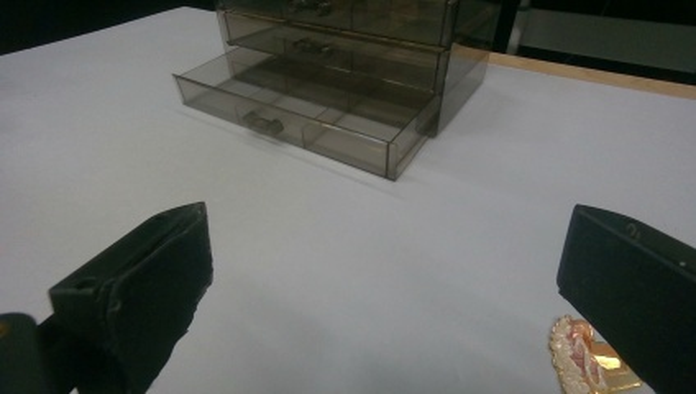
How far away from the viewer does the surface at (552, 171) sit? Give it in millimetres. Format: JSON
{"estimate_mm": 255}
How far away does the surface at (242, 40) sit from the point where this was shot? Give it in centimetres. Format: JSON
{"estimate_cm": 34.4}
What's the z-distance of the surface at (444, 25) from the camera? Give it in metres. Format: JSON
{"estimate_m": 0.237}
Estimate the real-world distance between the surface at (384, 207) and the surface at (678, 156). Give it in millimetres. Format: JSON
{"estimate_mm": 230}
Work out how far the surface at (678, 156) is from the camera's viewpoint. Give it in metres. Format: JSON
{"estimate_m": 0.265}
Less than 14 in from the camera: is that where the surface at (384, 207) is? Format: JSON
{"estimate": true}
